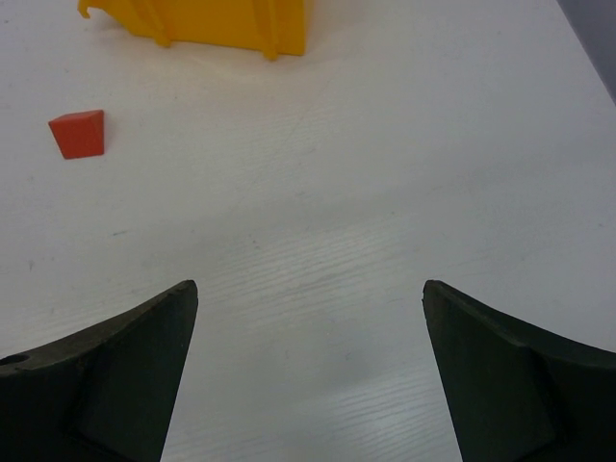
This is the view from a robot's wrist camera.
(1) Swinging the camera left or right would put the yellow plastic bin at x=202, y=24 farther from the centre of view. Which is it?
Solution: right
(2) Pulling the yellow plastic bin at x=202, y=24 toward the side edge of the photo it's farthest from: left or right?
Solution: right
